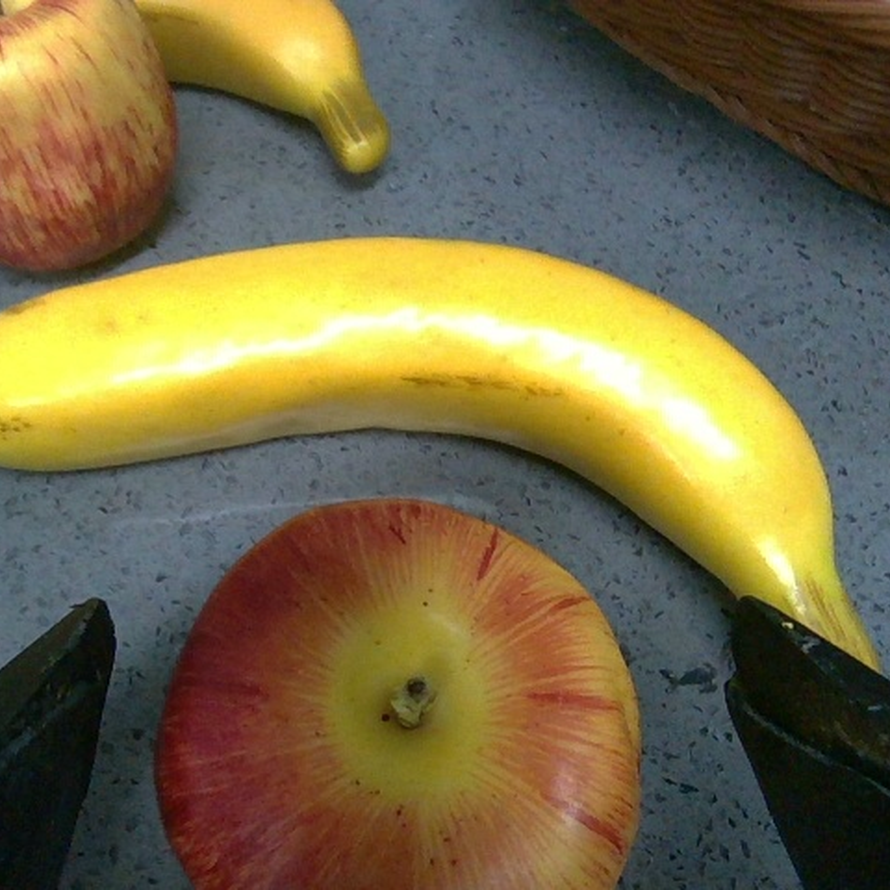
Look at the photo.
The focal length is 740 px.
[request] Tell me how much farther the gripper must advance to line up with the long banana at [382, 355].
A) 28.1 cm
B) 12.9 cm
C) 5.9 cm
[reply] C
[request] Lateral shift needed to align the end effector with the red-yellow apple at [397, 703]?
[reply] Left: 0.2 cm
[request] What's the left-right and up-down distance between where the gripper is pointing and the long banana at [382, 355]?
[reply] Left: 0.1 cm / up: 1.3 cm
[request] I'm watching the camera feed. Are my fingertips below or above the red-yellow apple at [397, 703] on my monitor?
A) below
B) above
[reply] B
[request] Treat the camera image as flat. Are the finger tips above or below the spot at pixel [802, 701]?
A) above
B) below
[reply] A
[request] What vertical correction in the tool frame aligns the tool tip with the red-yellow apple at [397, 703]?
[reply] Down: 0.3 cm
